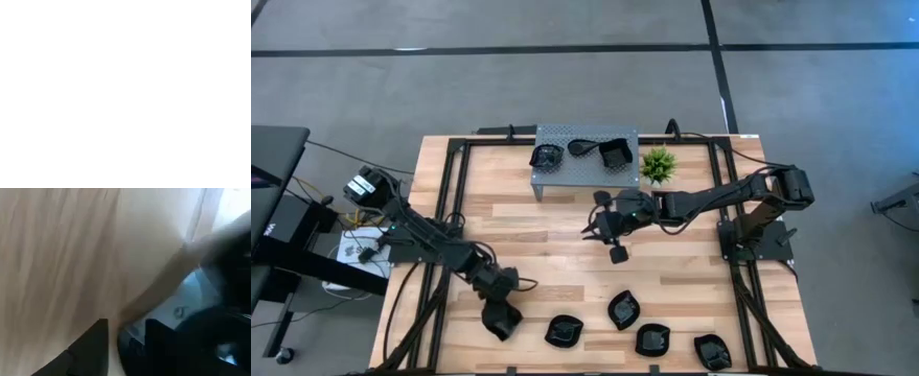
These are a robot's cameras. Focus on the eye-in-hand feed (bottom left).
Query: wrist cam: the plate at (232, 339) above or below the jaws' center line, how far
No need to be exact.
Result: 2 centimetres down.
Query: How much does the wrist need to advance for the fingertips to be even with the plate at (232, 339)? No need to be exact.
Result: 3 centimetres.
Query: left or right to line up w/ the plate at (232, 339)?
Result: Right.
